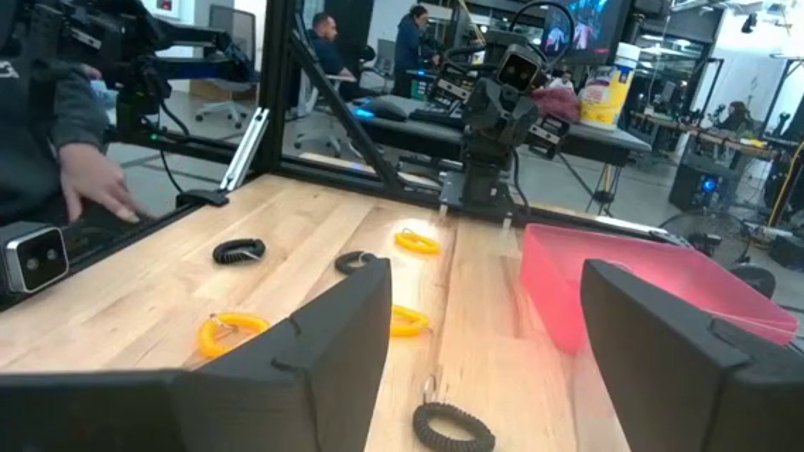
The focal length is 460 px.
Question: How do I reposition the tool tip sideways and up or down so it's aimed at the orange spring keychain at (233, 319)?
Answer: 0.190 metres left, then 0.171 metres down

Question: How far ahead of the fingertips, in the direction they point, is the orange spring keychain at (233, 319)?
Answer: 0.223 metres

